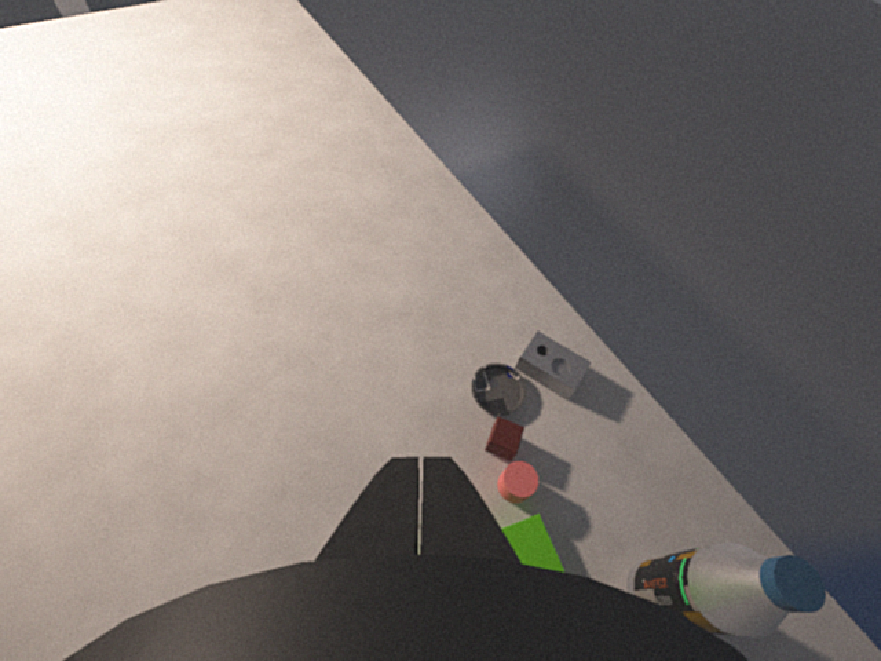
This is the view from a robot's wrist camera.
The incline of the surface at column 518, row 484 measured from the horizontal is 0°.
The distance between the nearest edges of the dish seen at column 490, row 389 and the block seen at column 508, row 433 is 1.0 cm.
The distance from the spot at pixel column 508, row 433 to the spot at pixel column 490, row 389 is 6.5 cm.
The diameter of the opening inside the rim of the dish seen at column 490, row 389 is 5.5 cm.
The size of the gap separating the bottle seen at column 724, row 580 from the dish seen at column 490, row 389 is 17.7 cm.
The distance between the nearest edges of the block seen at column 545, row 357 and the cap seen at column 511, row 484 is 9.8 cm.
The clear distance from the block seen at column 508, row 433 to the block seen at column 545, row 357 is 6.7 cm.
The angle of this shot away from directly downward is 32°.
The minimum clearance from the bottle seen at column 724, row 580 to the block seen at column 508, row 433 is 14.3 cm.
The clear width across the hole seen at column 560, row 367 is 2.1 cm.
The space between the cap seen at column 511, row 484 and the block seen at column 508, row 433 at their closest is 0.8 cm.
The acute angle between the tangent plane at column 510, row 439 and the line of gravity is 89°.
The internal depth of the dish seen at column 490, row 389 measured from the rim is 0.8 cm.
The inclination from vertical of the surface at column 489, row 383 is 90°.
